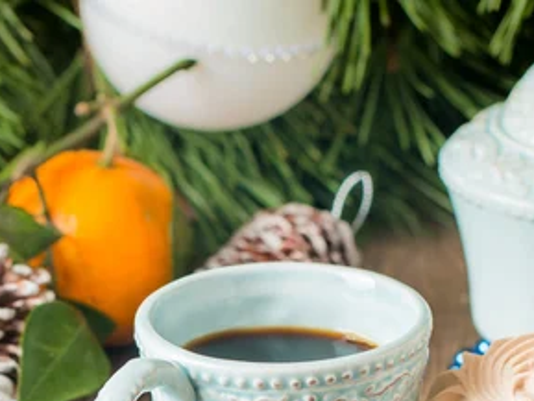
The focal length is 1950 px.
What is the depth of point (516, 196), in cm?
64.6
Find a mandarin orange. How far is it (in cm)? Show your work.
Location: (104, 231)
Edge pixels: (65, 152), (130, 340)
Apparent size = sqrt((130 - 65)**2 + (340 - 152)**2) = 199 px
True size ~ 7.1 cm
Distance from the camera = focal length * true size / apparent size = 1950 * 7.1 / 199 = 69.6 cm
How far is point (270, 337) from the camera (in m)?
0.570
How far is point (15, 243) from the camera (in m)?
0.684
